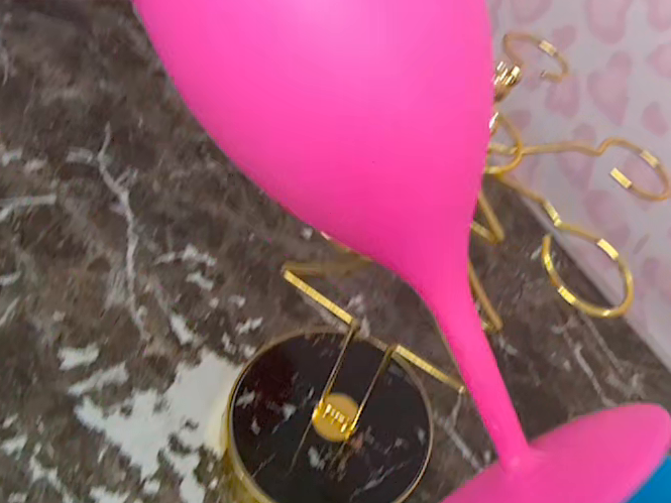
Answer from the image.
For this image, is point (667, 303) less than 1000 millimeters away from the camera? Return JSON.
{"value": true}
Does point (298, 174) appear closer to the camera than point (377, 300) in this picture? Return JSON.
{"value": true}
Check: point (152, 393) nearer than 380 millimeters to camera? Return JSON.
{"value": false}
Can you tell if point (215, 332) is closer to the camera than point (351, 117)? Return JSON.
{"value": false}
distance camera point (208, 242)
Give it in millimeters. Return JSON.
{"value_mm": 666}
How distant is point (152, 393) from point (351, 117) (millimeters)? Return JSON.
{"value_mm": 445}
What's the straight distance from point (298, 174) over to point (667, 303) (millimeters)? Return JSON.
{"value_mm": 693}
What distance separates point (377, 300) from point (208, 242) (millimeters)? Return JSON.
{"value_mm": 156}
